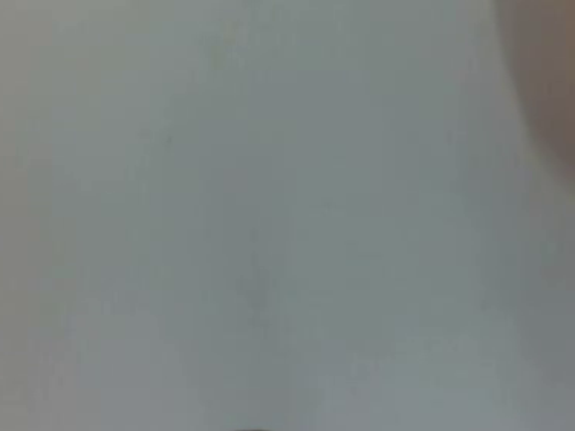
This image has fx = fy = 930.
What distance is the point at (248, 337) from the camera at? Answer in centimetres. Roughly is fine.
37
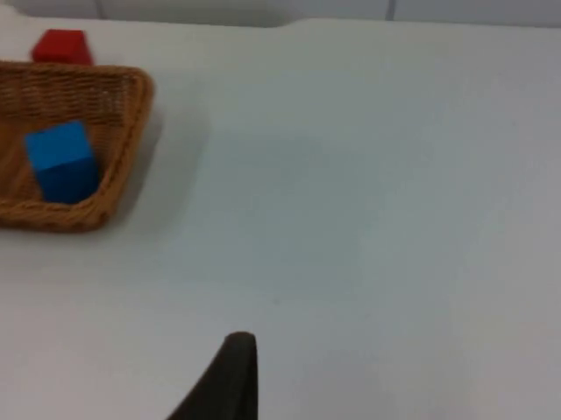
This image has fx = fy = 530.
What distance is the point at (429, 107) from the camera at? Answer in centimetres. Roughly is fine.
60
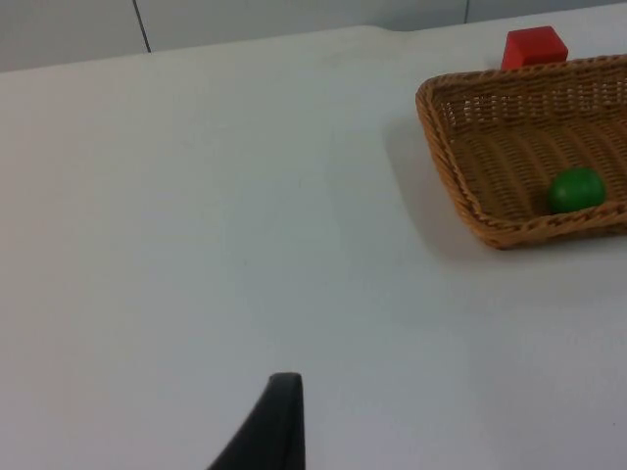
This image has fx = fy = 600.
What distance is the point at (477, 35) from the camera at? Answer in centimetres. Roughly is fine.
74
